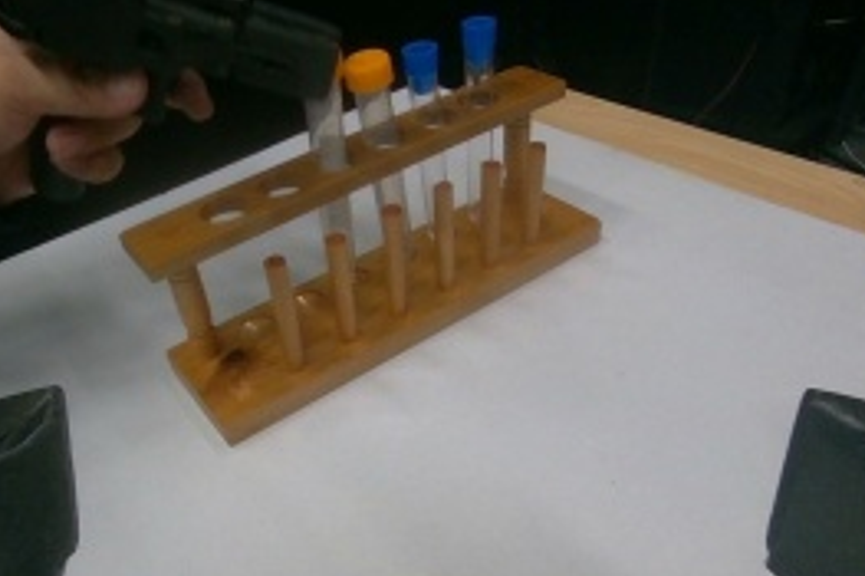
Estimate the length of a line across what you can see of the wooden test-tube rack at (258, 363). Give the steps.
True span ≈ 19.2 cm
Opposite edges: (190, 332), (540, 181)
Span in the image = sqrt((540 - 190)^2 + (332 - 181)^2) = 381 px
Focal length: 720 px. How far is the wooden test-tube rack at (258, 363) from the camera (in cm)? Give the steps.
Depth = focal length * true span / span in the image = 720 * 19.2 / 381 = 36.3 cm
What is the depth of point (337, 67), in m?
0.293
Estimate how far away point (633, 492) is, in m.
0.282
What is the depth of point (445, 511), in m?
0.287
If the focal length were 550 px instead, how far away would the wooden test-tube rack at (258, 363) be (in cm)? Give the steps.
Depth = focal length * true span / span in the image = 550 * 19.2 / 381 = 27.7 cm
